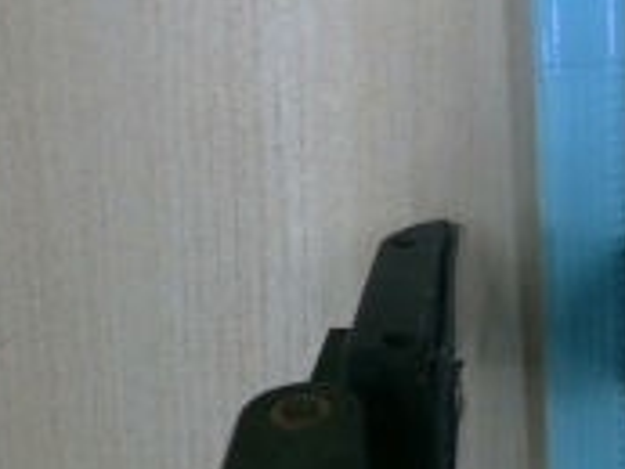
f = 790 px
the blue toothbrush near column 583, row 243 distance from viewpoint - 10.2cm
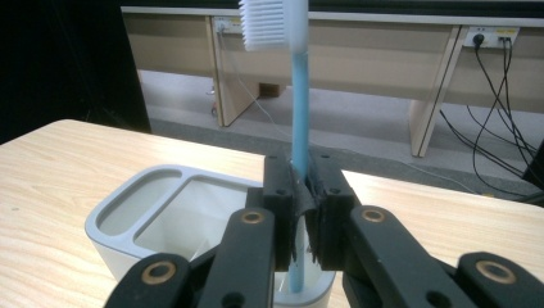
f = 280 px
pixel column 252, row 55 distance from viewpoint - 150.1cm
